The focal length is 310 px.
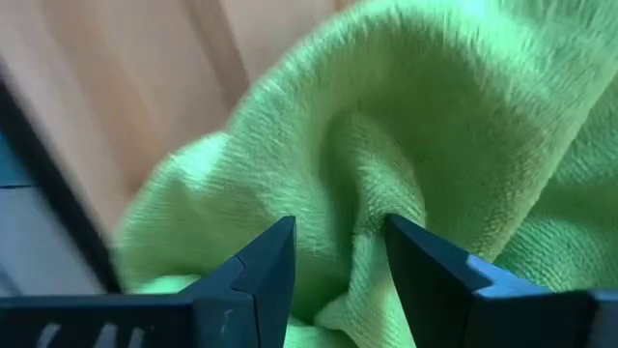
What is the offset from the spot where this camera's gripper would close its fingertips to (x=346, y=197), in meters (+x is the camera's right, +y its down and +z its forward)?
(0.002, -0.010, 0.004)

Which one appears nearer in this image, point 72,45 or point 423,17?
point 423,17

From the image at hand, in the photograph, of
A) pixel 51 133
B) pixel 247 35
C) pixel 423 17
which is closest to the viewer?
pixel 423 17

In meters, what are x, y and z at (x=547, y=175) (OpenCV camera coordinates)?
(0.074, 0.000, 0.097)

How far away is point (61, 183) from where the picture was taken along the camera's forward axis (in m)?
0.14

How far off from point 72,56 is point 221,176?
75mm

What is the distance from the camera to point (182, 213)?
0.12m

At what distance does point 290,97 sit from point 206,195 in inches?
1.85

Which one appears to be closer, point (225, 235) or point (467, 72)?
point (467, 72)

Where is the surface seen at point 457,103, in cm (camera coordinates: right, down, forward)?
(4.5, -2.2, 9.7)

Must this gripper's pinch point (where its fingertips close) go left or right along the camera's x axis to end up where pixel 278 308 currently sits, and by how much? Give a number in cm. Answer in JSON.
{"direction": "left", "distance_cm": 1.9}

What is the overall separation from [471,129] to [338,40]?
0.164 ft

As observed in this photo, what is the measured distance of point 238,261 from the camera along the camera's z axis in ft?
0.23

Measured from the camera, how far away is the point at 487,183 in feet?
0.33

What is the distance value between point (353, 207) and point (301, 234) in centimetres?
2.1

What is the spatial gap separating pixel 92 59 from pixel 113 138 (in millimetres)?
31

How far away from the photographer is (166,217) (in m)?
0.12

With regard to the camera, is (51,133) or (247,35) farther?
(51,133)

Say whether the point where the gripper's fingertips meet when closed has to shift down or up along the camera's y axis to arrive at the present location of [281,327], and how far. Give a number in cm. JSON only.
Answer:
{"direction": "down", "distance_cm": 2.1}

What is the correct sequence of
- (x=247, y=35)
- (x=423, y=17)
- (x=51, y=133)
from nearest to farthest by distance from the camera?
(x=423, y=17) → (x=247, y=35) → (x=51, y=133)

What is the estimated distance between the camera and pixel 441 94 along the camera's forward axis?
97mm

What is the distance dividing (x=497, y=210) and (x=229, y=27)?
0.11 m

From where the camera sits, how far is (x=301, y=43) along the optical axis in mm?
108

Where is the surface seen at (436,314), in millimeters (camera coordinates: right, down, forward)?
(29, 32, 71)

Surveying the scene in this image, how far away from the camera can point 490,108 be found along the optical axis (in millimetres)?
93

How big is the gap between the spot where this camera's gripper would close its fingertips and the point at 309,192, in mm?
17

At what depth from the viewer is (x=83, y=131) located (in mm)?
129
